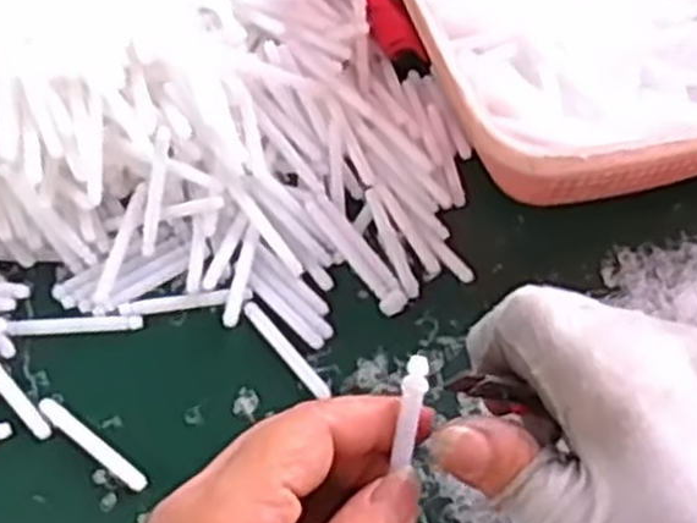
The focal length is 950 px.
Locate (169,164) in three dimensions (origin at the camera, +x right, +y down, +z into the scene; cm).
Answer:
(-8.1, -4.5, 44.6)

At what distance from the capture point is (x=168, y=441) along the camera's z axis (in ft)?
1.341

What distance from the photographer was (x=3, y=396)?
419 mm

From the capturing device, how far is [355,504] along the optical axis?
0.280 meters

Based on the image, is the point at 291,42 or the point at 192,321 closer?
the point at 192,321

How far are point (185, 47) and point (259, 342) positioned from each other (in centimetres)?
14.8

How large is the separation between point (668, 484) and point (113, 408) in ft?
0.793

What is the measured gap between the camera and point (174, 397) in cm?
42.0

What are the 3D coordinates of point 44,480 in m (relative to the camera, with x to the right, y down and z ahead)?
(-0.123, 0.090, 0.405)

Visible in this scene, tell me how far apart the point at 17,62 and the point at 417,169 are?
0.625 ft

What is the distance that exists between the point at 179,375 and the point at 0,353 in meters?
0.077

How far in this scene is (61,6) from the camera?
0.488 metres

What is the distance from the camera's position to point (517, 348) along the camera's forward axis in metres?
0.291

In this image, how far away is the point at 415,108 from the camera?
487 millimetres

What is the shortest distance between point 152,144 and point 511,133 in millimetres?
161

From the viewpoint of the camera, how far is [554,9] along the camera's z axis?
478 millimetres

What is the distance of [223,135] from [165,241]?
0.057 m

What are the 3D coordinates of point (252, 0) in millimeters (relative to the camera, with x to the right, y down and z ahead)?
(-48, -135, 499)

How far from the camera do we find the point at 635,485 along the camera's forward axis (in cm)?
27.3

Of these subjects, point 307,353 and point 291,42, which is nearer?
point 307,353
